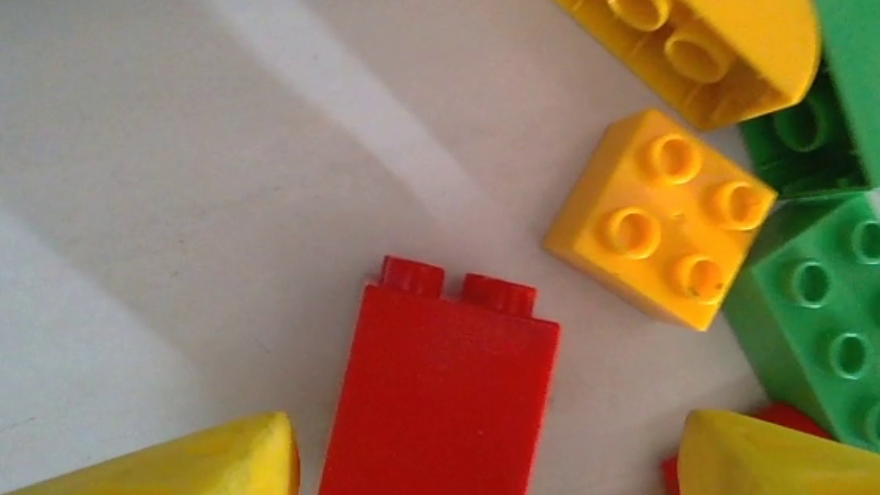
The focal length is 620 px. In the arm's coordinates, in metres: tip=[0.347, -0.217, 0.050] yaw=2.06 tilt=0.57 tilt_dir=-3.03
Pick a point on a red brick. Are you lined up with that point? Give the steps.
Red brick: at (435, 430)
Where the gripper would land: (486, 442)
Gap right in the image ≈ -0.008 m
Gap up in the image ≈ 0.003 m
Image right, in the arm's axes = (cos(yaw), sin(yaw)) = (cos(2.06), sin(2.06)) = (-0.470, 0.883)
Image up, in the arm's axes = (-sin(yaw), cos(yaw)) = (-0.883, -0.470)
Move = gap right * image right + gap up * image up = -0.008 * (-0.470, 0.883) + 0.003 * (-0.883, -0.470) = (0.001, -0.008) m
New position = tip + move = (0.347, -0.217) + (0.001, -0.008) = (0.348, -0.225) m
Distance to move = sqrt(0.001^2 + (-0.008)^2) = 0.008 m
Lined up (within 0.02 m)? 0.008 < 0.02, so yes
